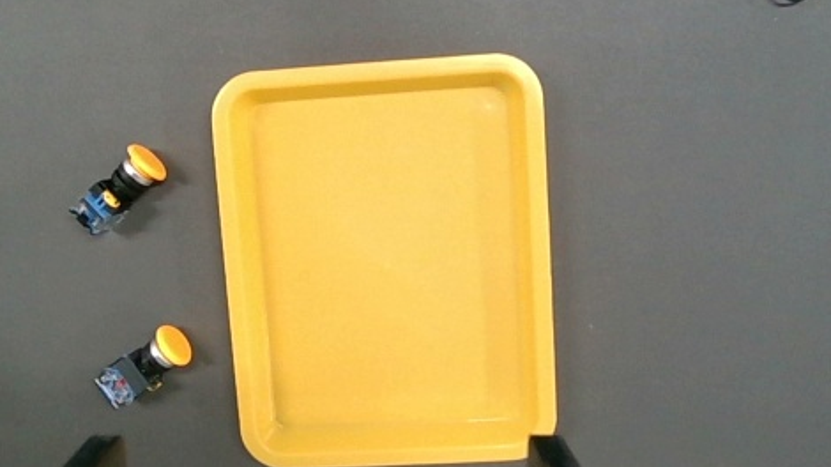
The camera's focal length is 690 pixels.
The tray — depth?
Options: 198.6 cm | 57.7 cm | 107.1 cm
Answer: 57.7 cm
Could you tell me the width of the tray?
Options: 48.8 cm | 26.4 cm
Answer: 26.4 cm
